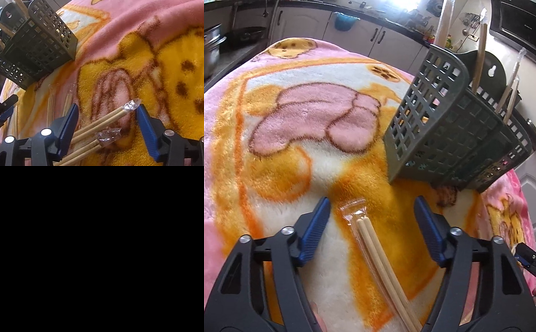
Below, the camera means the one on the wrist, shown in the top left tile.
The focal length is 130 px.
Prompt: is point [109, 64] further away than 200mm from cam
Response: No.

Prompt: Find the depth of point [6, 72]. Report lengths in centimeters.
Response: 23.2cm.

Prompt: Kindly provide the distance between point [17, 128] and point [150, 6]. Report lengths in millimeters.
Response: 354mm.

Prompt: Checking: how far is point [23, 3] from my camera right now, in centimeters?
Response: 17.9cm.

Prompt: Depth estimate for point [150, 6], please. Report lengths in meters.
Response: 0.182m.

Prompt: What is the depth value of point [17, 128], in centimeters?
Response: 22.8cm.

